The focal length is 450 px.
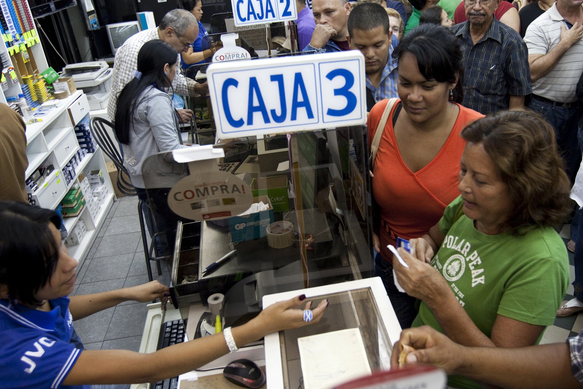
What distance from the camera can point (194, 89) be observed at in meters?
3.83

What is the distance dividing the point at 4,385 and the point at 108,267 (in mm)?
2692

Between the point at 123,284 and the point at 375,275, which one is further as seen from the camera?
the point at 123,284

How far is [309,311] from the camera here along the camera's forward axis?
1.11 meters

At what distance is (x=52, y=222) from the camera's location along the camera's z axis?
1.28 metres

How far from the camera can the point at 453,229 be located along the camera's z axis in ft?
4.41

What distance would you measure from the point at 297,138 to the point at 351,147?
196mm

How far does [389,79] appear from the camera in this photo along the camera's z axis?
99.0 inches

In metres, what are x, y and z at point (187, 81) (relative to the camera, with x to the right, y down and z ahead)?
(-0.87, -0.95, 3.86)

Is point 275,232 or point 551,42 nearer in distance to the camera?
point 275,232

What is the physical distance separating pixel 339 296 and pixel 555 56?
2677 mm

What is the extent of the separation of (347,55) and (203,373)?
1023mm

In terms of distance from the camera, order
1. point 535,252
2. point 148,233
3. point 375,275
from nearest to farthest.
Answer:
point 535,252 → point 375,275 → point 148,233

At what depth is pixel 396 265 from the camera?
123 cm

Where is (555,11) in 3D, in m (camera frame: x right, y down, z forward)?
(1.81, -1.25, 3.06)

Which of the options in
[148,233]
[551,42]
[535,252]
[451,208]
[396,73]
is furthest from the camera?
[148,233]

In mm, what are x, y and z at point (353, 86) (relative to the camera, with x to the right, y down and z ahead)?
(159, -275, 1156)

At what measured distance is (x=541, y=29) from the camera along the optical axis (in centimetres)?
306

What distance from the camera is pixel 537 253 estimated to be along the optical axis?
1.07 m

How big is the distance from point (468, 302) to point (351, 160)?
611 millimetres

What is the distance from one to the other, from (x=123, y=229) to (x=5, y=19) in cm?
200

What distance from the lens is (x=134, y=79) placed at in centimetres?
279

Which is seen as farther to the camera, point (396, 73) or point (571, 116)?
point (571, 116)
